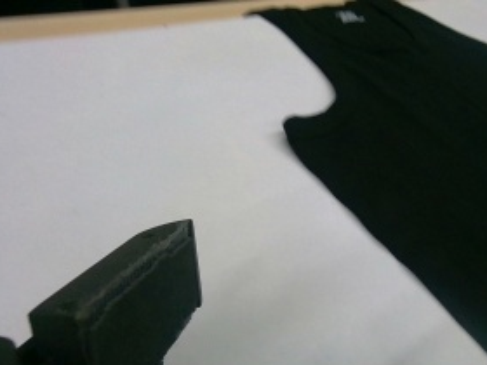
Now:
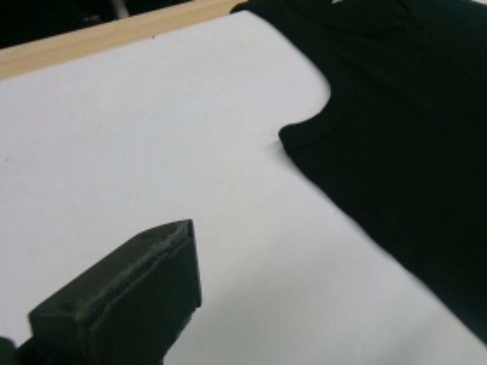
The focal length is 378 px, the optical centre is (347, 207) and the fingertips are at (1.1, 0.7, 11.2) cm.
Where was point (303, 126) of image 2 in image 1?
[307, 121]
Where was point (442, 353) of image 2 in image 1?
[439, 355]
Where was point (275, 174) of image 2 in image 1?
[277, 161]
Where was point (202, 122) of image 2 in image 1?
[207, 106]
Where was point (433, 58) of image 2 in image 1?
[435, 79]
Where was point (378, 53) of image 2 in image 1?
[383, 68]
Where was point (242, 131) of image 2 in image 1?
[246, 118]
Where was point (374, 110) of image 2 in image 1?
[377, 116]
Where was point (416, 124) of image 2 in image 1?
[416, 133]
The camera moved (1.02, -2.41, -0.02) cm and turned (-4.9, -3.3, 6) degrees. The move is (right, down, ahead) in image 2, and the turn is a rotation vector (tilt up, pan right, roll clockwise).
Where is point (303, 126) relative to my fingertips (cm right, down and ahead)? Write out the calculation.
Same point in image 1: (307, 121)
Lens distortion: small
Without the rotation = (307, 121) rotated by (4.9, 3.3, -6) degrees = (318, 90)
Parallax in y = 90 - 126 = -36 px
Pixels from centre = 90 - 207 = -117 px
Depth = (focal length * move down - pixels from centre * move ahead) / parallax = (378 * (-2.41) - (-117) * (-0.02)) / (-36) = (-910.98 - 2.34) / (-36) = -913.32 / (-36) = 25.4 cm
Right of the camera = (x - centre x) * depth / focal length = (303 - 347) * 25.4 / 378 = -3.0 cm
Down from the camera = (y - centre y) * depth / focal length = (126 - 207) * 25.4 / 378 = -5.4 cm
From the fingertips = (right, down, depth) - fingertips = (-3.0, -5.4, 25.4) - (1.1, 0.7, 11.2) = (-4.1, -6.1, 14.2) cm
Between the fingers? no
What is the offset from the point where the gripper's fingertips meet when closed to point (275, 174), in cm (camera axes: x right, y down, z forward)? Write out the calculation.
Same point in image 1: (277, 161)
Lens distortion: small
Without the rotation = (277, 161) rotated by (4.9, 3.3, -6) degrees = (292, 135)
Parallax in y = 135 - 174 = -39 px
Pixels from centre = 135 - 207 = -72 px
Depth = (focal length * move down - pixels from centre * move ahead) / parallax = (378 * (-2.41) - (-72) * (-0.02)) / (-39) = (-910.98 - 1.44) / (-39) = -912.42 / (-39) = 23.4 cm
Right of the camera = (x - centre x) * depth / focal length = (275 - 347) * 23.4 / 378 = -4.5 cm
Down from the camera = (y - centre y) * depth / focal length = (174 - 207) * 23.4 / 378 = -2.0 cm
From the fingertips = (right, down, depth) - fingertips = (-4.5, -2.0, 23.4) - (1.1, 0.7, 11.2) = (-5.6, -2.7, 12.2) cm
Between the fingers? no
